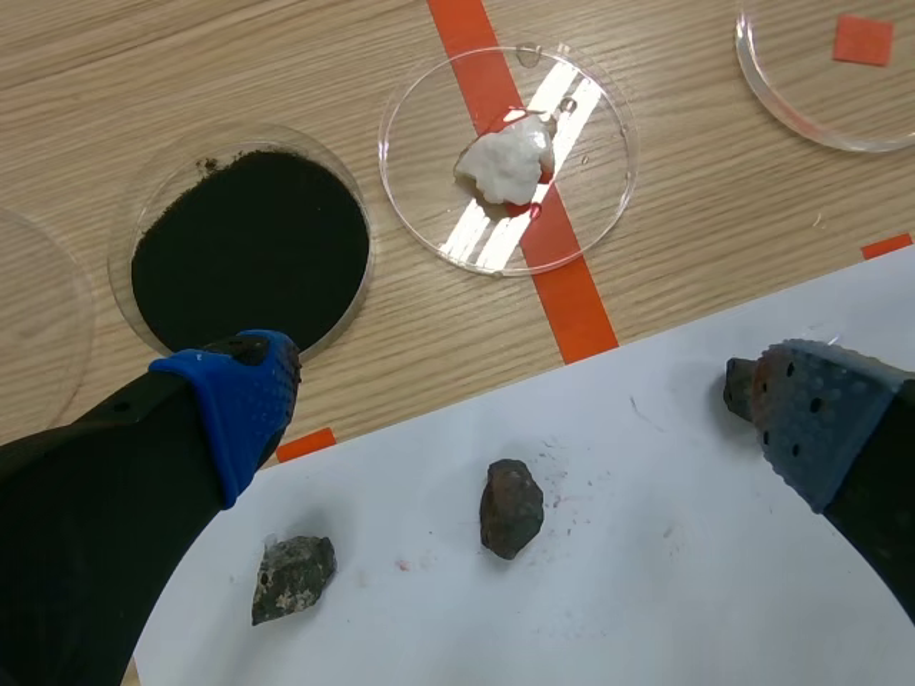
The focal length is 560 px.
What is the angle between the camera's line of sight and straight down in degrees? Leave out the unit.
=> 11
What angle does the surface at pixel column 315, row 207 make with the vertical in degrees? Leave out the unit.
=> 88
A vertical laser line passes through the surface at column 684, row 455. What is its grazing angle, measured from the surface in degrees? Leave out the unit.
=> 90
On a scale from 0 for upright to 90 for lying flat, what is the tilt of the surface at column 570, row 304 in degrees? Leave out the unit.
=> 90
